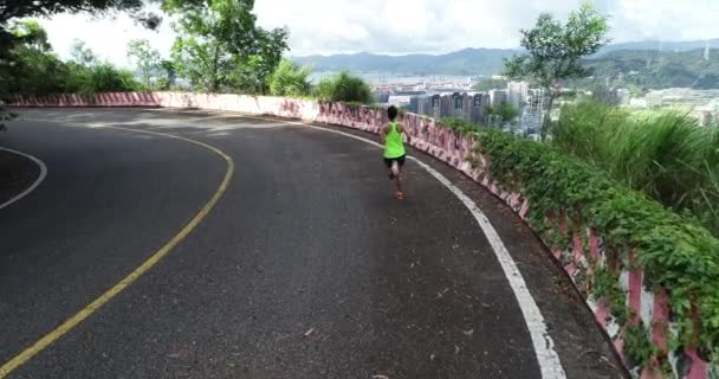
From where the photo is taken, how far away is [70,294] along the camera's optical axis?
19.0 ft

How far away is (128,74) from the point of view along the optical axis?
139 ft

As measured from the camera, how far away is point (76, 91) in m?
41.3

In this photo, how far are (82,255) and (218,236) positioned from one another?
1.77 metres

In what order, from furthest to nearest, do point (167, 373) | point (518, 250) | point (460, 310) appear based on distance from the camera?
1. point (518, 250)
2. point (460, 310)
3. point (167, 373)

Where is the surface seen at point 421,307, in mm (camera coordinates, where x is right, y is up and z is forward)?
(615, -1165, 5293)

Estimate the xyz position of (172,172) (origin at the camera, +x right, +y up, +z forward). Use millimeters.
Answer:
(-4654, 426, 13273)

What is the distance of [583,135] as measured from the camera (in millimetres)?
8891

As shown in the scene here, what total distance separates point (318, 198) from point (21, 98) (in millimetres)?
42224

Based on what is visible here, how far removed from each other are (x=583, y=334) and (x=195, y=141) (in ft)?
54.6

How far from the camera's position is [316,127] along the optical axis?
22.3m

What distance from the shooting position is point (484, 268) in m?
6.29

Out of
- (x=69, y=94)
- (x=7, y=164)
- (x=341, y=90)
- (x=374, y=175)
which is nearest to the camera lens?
(x=374, y=175)

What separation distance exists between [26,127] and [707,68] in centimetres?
3561

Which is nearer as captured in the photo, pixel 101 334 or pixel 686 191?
pixel 101 334

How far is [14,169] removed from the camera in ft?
48.9

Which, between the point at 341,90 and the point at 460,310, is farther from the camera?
the point at 341,90

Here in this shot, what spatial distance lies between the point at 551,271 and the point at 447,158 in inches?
277

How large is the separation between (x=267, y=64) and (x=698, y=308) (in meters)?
38.8

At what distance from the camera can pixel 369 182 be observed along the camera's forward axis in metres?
11.1

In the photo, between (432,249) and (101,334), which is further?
(432,249)

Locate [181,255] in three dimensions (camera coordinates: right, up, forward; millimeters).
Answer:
(-2328, -859, 6992)

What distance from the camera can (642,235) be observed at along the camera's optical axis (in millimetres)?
4023
